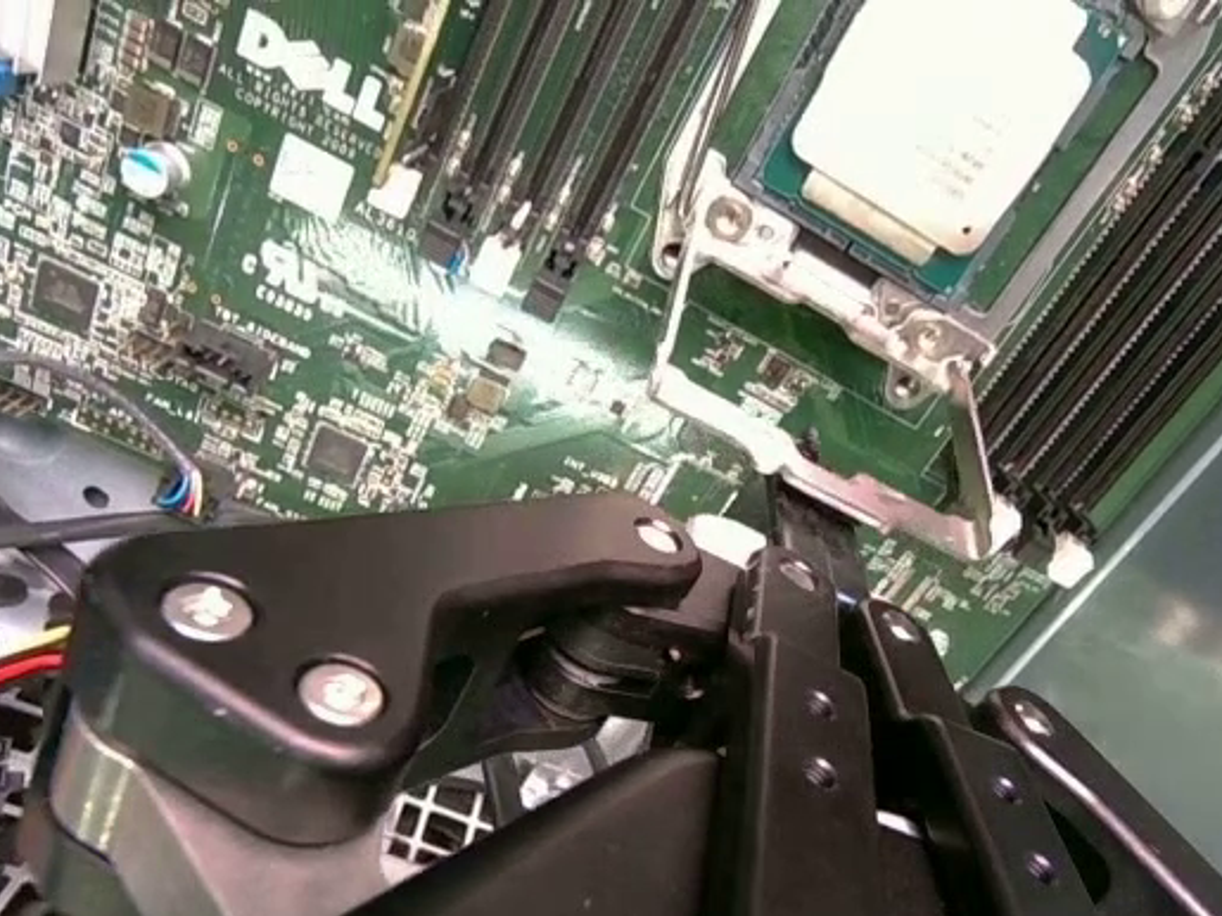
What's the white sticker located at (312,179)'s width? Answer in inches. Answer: Maybe 0.5 inches.
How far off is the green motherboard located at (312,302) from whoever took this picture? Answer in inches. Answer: Its depth is about 7.4 inches.
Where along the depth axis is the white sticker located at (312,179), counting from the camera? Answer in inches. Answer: Its depth is about 6.9 inches.
